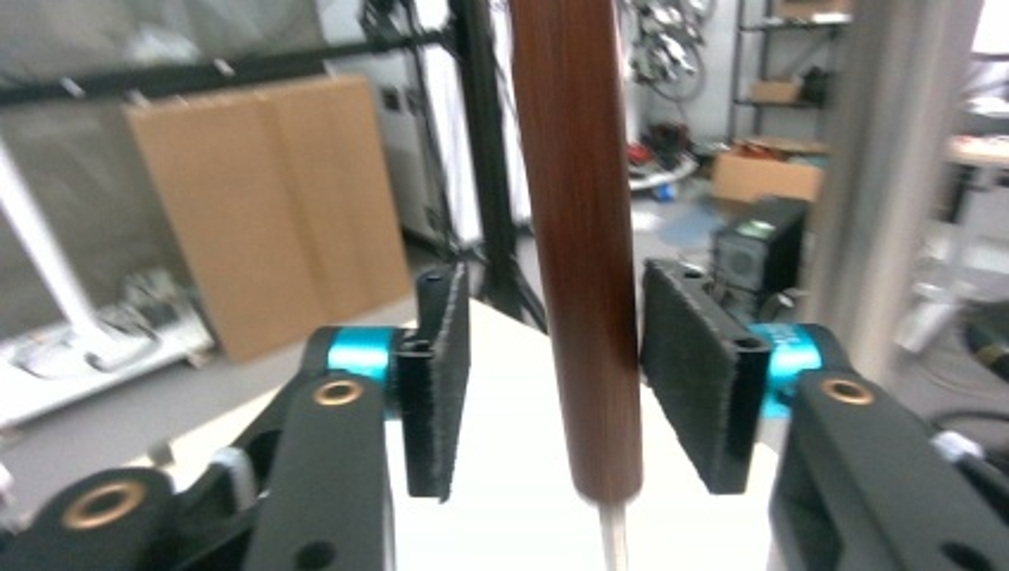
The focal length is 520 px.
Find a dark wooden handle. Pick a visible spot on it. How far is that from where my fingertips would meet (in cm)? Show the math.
Where the fingertips would meet: at (545, 315), depth ≈ 11.2 cm
Dark wooden handle: at (565, 32), depth ≈ 7.9 cm
Forward = object depth − fingertip depth = 7.9 − 11.2 = -3.3 cm
Right of the fingertips ≈ 0.1 cm
Down from the fingertips ≈ -4.5 cm
Straight-line distance = √(forward² + right² + down²) = √((-3.3)² + 0.1² + (-4.5)²) = 5.6 cm
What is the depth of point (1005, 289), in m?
1.676
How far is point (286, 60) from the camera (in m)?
1.062
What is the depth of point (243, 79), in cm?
102.2
